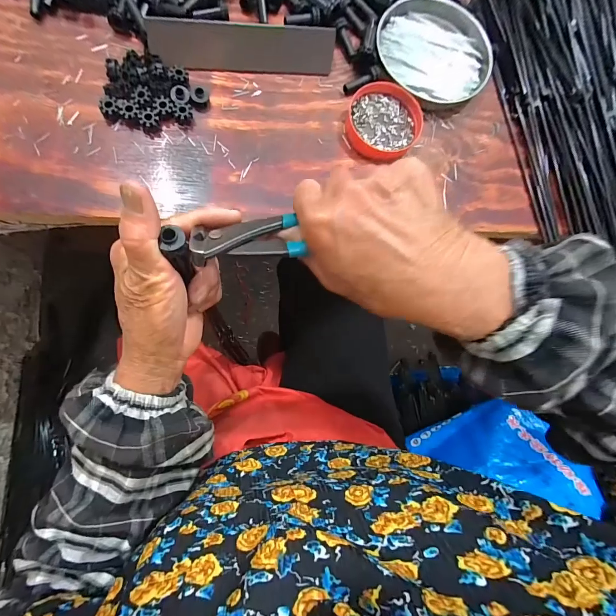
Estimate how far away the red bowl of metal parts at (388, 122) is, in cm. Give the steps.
Endpoints: (384, 80), (384, 163)
Physical span ≈ 8.8 cm
Span in pixels = 163 - 80 = 83 px
Focal length ≈ 320 px
Distance from the camera = focal length × physical span / span in pixels = 320 × 8.8 / 83 = 33.9 cm
